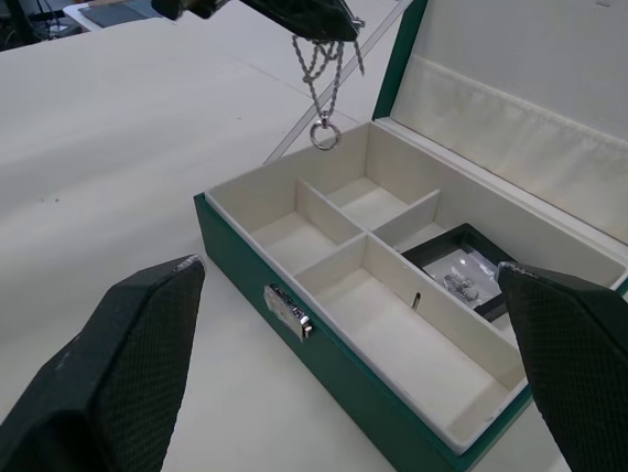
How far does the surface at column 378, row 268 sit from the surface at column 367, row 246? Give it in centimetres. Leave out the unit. 1.7
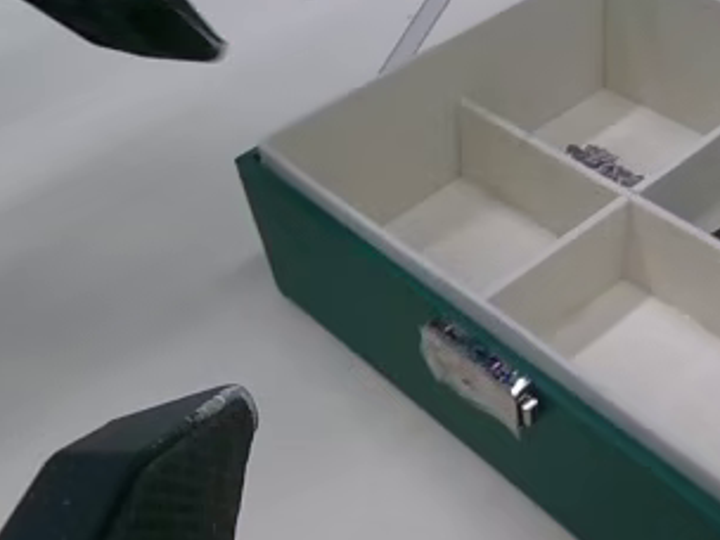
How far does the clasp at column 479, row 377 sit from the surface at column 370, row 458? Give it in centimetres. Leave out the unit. 6.3
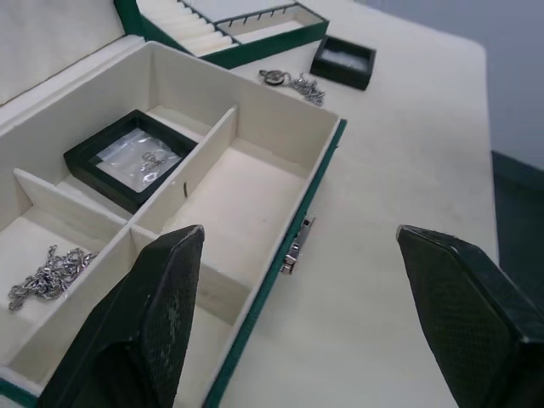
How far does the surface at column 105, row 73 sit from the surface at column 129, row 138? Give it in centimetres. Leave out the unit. 4.8
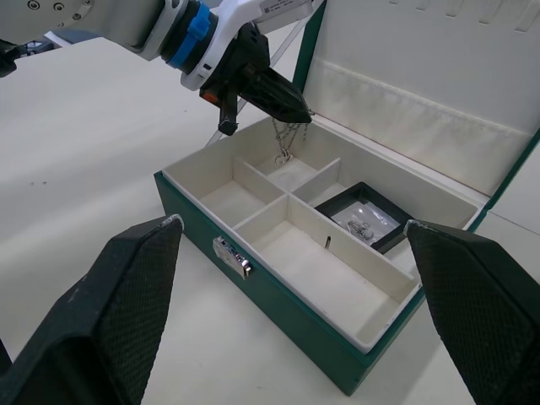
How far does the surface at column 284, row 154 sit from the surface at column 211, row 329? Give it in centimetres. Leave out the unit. 21.9
